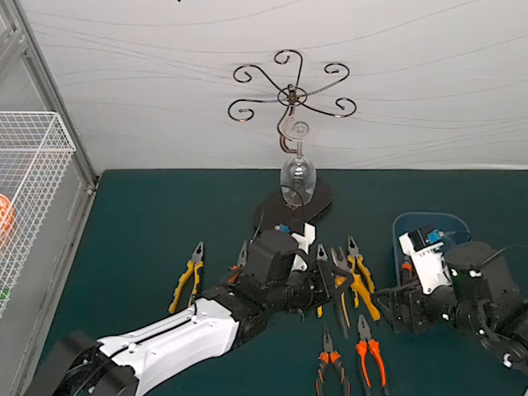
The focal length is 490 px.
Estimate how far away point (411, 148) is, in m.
1.236
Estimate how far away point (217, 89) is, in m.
1.079
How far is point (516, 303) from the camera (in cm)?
59.8
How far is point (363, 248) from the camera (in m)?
1.085
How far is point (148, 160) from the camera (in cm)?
124.2
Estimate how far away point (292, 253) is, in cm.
68.4
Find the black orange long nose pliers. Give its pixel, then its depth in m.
(330, 355), 0.920 m
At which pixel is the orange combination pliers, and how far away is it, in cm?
(365, 343), 92.9 cm
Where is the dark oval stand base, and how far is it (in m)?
(322, 195), 1.166 m
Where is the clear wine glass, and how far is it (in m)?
(297, 180), 0.982 m
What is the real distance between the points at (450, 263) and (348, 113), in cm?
38.9
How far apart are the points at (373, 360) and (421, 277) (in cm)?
29.7
